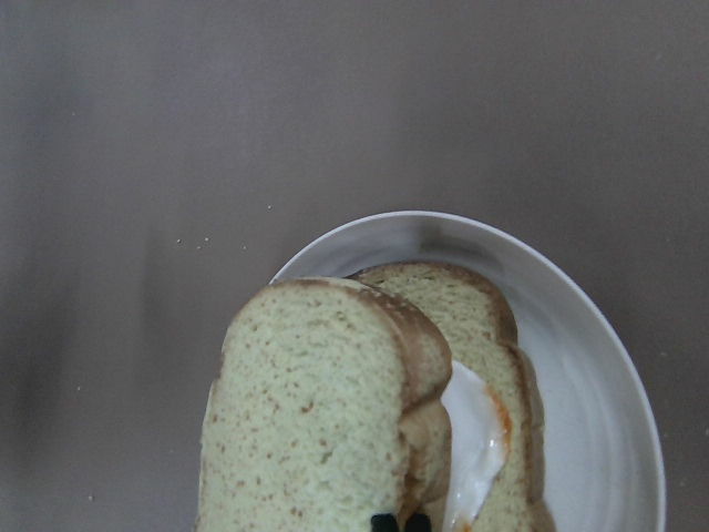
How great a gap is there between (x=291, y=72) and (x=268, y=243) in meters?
0.104

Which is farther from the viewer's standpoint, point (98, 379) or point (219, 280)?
point (98, 379)

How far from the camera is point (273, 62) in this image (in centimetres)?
31.7

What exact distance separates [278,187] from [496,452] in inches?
7.58

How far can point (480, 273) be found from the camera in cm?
21.9

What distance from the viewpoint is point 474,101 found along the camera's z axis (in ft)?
0.792

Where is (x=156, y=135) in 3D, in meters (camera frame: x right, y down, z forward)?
(-0.146, -0.094, 0.376)

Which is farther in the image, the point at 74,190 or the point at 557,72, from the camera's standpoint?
the point at 74,190

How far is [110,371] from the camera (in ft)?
1.246

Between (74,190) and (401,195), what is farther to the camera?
(74,190)

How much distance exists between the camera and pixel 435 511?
0.146m

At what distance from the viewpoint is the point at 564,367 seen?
0.203m

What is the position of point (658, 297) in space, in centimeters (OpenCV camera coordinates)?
(11.4, 1.3, 19.2)

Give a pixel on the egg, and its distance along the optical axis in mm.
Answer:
(471, 426), 176 mm

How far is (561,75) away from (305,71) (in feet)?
0.482

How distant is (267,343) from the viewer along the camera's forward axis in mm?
163

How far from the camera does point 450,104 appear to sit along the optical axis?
9.76 inches

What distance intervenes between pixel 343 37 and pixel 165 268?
193 mm
